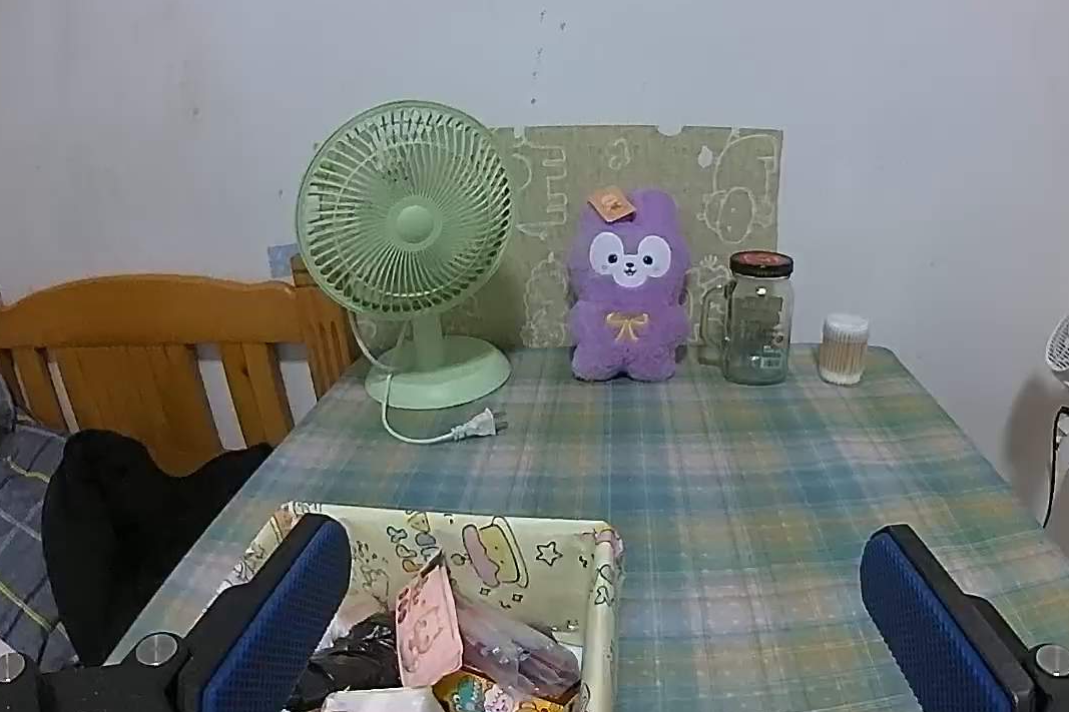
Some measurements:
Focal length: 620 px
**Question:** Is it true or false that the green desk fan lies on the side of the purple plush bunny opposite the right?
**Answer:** True

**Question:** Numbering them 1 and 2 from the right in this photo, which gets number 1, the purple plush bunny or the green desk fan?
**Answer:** The purple plush bunny

